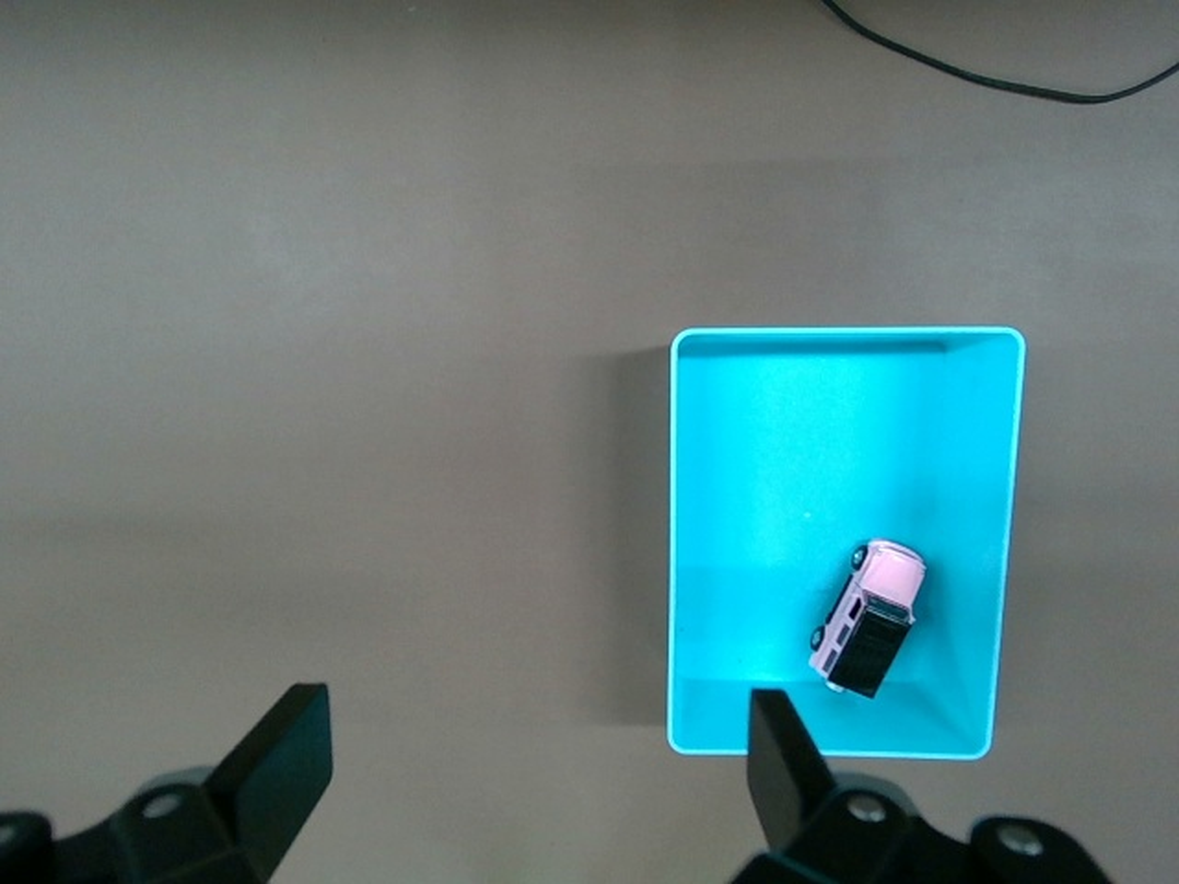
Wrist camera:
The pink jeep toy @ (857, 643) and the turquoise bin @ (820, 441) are 16.9 centimetres apart.
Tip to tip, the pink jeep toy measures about 12.9 centimetres.
